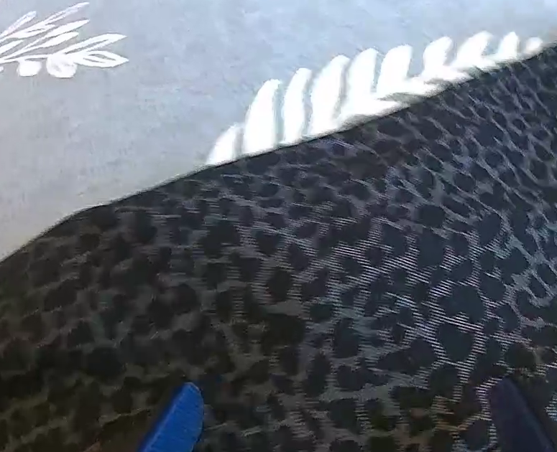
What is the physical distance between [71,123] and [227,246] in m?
0.155

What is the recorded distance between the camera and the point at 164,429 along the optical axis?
0.088 meters

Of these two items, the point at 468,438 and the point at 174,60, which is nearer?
the point at 468,438

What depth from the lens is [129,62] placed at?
269 millimetres

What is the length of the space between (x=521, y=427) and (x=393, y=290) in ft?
0.220

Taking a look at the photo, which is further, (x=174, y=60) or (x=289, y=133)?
(x=174, y=60)

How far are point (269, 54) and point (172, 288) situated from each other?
0.581 feet

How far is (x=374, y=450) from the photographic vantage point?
0.112 metres

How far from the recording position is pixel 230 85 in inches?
9.70

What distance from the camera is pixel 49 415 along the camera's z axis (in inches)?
4.64

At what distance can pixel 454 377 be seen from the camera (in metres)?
0.123

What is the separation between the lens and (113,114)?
0.783 feet

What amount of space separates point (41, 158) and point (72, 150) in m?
0.020

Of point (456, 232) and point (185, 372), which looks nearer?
point (185, 372)

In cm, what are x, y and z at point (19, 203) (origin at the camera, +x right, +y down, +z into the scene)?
(-13.9, -1.5, 20.7)

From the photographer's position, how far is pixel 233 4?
303 mm

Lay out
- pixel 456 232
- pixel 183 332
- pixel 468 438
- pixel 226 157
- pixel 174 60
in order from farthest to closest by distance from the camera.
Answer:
pixel 174 60
pixel 226 157
pixel 456 232
pixel 183 332
pixel 468 438

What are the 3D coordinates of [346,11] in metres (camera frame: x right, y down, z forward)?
(0.044, -0.156, 0.290)

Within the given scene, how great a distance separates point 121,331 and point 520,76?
0.795 ft

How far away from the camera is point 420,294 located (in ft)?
0.458

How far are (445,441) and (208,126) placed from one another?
7.26 inches

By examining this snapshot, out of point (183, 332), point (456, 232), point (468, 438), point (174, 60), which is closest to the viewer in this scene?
point (468, 438)

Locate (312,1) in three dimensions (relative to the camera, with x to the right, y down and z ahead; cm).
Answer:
(2.0, -16.9, 30.2)
